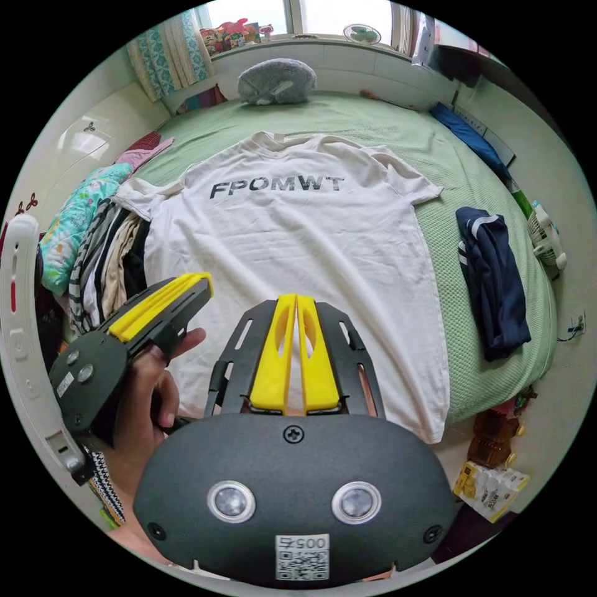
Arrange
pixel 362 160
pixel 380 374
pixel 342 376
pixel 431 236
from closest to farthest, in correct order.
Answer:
pixel 342 376 < pixel 380 374 < pixel 431 236 < pixel 362 160

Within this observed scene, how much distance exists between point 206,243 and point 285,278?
163 mm

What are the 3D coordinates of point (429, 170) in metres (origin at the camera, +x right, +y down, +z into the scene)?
(0.364, -0.367, 0.322)

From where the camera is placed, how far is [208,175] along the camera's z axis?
0.33 m

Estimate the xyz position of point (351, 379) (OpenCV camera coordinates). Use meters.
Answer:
(0.021, 0.033, 0.066)

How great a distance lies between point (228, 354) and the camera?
0.247 feet

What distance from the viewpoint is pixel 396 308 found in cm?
23.8

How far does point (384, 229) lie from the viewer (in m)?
0.27

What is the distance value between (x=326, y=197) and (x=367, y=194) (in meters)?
0.09

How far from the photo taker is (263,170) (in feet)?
1.09

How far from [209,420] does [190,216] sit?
390 millimetres

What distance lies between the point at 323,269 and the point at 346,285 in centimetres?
4.4

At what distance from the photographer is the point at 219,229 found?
0.29 meters

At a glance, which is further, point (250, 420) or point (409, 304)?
point (409, 304)

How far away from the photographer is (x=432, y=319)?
0.740 ft

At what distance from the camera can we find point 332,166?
0.32 metres

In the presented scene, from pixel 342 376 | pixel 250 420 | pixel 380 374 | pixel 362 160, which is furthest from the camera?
pixel 362 160

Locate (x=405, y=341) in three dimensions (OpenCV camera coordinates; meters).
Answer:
(0.155, 0.059, 0.224)

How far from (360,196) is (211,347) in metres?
0.39

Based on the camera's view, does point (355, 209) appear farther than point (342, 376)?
Yes

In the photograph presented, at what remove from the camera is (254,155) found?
34.1 centimetres

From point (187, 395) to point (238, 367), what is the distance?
0.28 metres

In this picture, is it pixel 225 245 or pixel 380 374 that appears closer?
pixel 380 374
